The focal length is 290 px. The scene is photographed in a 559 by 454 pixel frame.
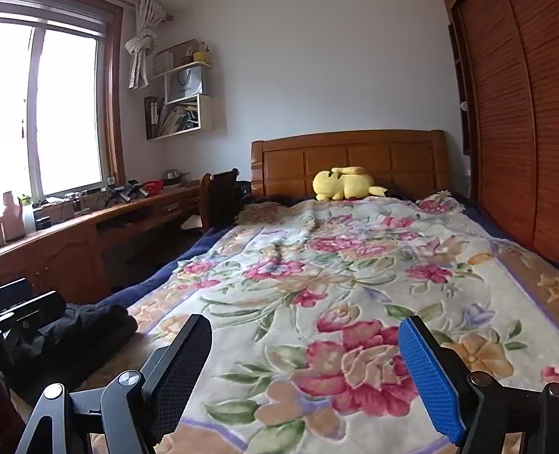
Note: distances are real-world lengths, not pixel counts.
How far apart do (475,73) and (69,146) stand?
105.22 inches

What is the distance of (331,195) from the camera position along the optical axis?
5.944ft

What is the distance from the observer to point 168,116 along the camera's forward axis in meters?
2.211

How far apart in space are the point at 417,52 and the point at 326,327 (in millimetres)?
2195

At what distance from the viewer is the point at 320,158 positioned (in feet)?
6.791

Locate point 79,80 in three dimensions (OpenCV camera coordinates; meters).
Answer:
(-1.496, -1.090, 1.585)

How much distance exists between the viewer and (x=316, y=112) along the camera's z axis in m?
2.100

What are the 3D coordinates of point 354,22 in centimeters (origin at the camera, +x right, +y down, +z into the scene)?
(56.1, -164.6, 185.8)

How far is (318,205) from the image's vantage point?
1771 millimetres

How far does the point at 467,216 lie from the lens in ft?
4.260

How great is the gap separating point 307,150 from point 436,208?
100.1 cm

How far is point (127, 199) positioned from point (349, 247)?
1411 mm

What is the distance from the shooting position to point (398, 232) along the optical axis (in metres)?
1.229

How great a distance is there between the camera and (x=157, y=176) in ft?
7.861

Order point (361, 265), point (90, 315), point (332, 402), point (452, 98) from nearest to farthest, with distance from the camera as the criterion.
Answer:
point (332, 402), point (90, 315), point (361, 265), point (452, 98)

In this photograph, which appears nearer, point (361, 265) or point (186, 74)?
point (361, 265)

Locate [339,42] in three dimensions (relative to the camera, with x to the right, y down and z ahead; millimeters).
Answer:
(437, -1459, 1931)

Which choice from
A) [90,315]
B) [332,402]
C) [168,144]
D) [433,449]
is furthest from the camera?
[168,144]

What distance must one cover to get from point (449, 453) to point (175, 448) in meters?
0.359

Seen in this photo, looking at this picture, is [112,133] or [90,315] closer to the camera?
[90,315]

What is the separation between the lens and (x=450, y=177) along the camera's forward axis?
1.864 metres

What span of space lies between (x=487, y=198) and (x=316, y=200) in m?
1.123

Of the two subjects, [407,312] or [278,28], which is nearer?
[407,312]
